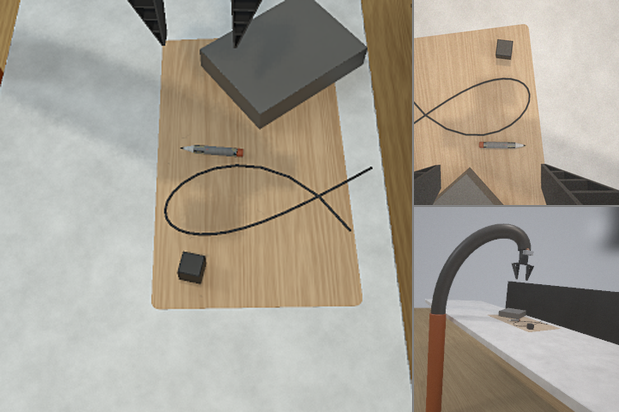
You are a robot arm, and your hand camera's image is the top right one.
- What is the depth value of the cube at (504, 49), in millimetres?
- That's 372 millimetres.
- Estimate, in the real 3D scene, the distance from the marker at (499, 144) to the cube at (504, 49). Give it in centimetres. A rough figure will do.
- About 18 centimetres.
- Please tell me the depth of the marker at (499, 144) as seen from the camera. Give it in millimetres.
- It's 389 millimetres away.
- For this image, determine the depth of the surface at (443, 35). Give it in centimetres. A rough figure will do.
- I'd estimate 39 centimetres.
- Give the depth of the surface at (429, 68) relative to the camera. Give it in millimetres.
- I'd estimate 394 millimetres.
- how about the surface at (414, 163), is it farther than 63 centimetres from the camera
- No
